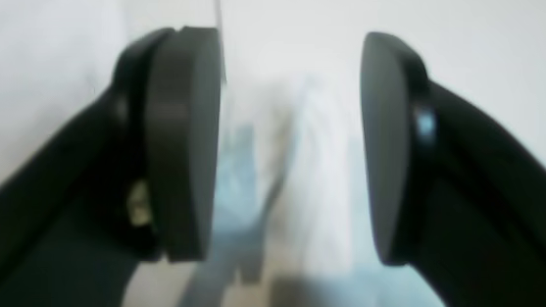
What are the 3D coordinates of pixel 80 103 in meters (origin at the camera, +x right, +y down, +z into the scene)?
(-0.070, -0.018, 0.196)

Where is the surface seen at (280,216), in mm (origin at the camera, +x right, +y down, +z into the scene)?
(3, 22, 194)

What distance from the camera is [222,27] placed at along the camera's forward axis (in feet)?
0.632

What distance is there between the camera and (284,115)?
0.195m

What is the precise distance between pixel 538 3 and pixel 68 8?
6.76 inches

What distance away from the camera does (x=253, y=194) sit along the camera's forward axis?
0.194m

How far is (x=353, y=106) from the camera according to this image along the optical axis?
0.634 ft

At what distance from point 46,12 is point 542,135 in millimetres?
186

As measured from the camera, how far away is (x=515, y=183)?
71 millimetres

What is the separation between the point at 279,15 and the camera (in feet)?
0.632

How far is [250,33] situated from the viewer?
0.193 metres

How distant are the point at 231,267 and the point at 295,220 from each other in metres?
0.028

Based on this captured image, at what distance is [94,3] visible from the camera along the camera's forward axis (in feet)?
0.638

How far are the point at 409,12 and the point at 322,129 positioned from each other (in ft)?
0.174

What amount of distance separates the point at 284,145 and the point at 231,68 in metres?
0.034

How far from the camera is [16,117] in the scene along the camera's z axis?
197mm

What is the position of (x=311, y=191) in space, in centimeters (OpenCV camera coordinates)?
(1.4, 1.3, 19.5)
